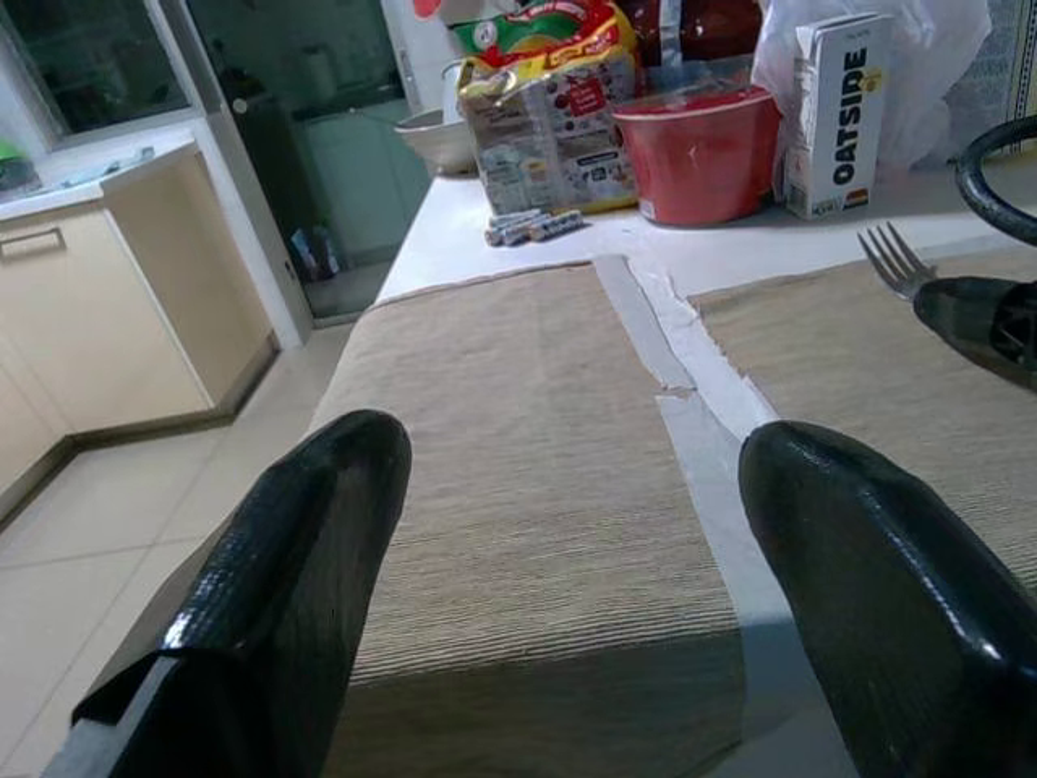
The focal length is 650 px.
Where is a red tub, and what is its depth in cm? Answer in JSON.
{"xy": [700, 153], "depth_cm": 44.8}
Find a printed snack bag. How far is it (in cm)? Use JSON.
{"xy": [538, 106], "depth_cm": 52.4}
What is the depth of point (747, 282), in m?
0.388
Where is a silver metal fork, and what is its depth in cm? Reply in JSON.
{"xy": [895, 260], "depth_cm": 36.2}
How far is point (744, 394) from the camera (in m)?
0.287
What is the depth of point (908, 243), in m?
0.385
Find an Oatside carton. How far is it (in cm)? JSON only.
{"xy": [844, 49], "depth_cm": 38.8}
